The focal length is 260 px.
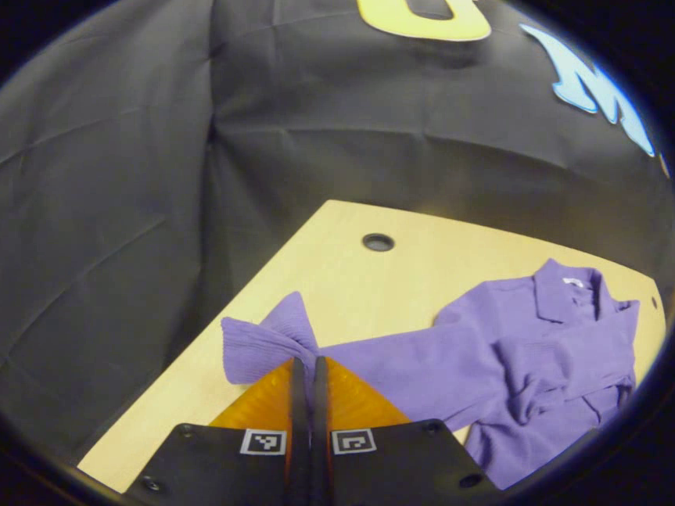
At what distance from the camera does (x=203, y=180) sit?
0.726 m

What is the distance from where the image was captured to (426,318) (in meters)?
0.278

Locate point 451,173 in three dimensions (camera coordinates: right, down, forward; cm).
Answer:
(24.2, -18.7, 46.1)

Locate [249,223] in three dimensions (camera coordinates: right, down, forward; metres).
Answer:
(-0.291, -0.114, 0.788)

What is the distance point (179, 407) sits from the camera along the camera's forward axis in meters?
0.165

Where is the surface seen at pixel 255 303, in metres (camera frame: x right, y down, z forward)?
(-0.104, 0.075, 0.303)

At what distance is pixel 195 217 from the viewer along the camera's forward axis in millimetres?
718

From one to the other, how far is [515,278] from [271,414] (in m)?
0.372

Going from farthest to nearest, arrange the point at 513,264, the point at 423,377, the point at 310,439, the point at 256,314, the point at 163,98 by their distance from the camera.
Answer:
the point at 163,98, the point at 513,264, the point at 256,314, the point at 423,377, the point at 310,439

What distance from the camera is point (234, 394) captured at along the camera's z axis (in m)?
0.190

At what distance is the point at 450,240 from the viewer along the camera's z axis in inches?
16.98

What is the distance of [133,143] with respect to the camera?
0.429m

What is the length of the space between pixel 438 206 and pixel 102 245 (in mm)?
801

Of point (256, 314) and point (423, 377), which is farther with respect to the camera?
point (256, 314)

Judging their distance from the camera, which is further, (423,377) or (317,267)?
(317,267)

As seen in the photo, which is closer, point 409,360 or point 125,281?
point 409,360

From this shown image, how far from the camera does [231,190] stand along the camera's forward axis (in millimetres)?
741

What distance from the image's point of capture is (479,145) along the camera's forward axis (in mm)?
401

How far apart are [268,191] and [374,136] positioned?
14.09 inches

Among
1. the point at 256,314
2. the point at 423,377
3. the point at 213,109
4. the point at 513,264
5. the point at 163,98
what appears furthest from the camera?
the point at 213,109

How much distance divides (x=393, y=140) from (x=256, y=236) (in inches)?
21.86

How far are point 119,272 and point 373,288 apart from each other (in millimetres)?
618

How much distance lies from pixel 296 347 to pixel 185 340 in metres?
0.803
